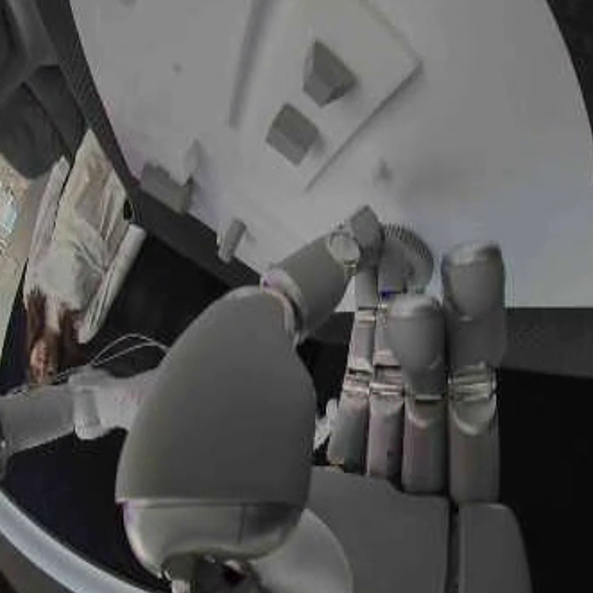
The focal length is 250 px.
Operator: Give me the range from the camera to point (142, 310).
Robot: 0.911m.
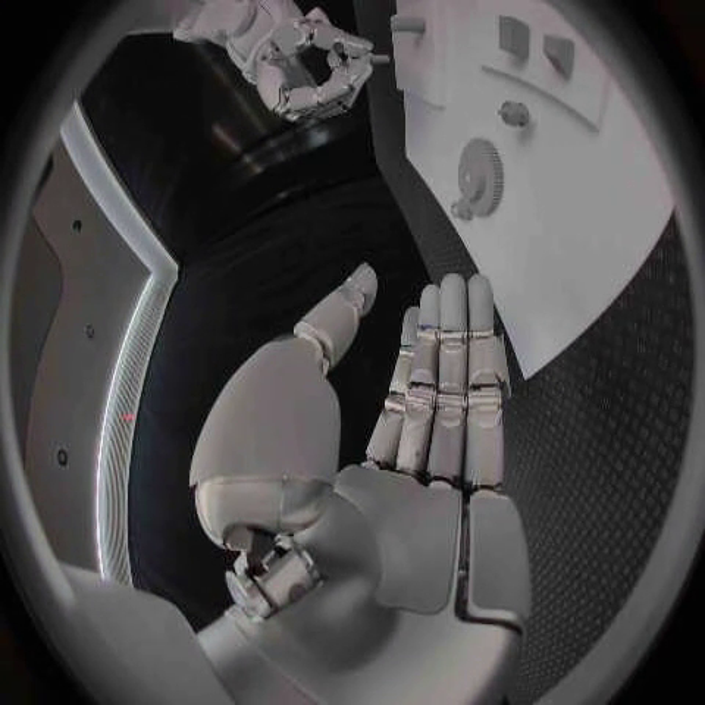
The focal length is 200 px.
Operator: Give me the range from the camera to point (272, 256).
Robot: 1.066m.
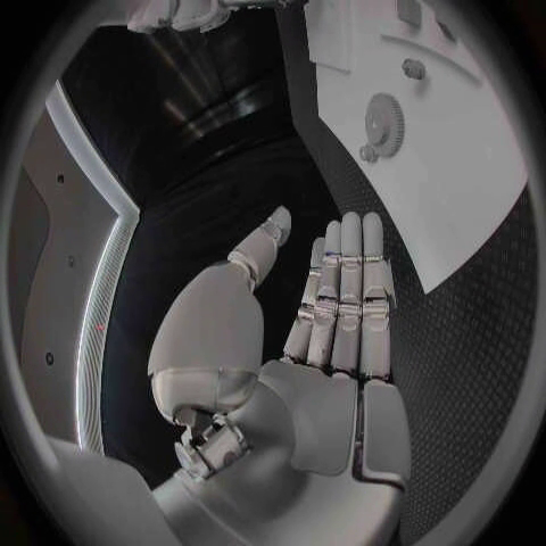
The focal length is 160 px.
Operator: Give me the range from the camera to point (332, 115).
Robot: 0.231m.
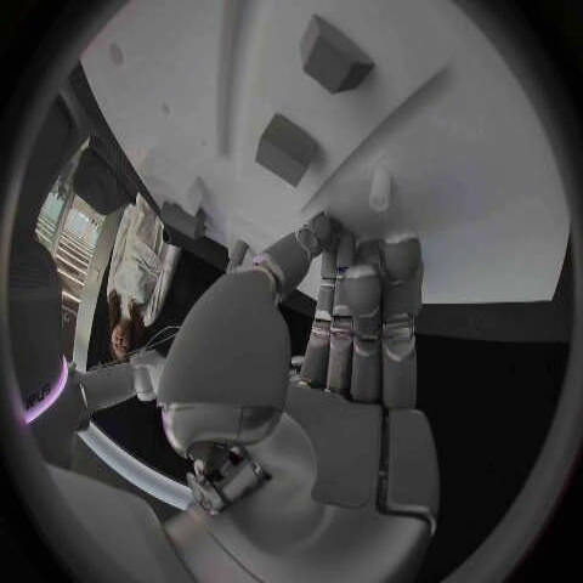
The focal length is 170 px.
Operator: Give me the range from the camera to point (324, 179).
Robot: 0.077m.
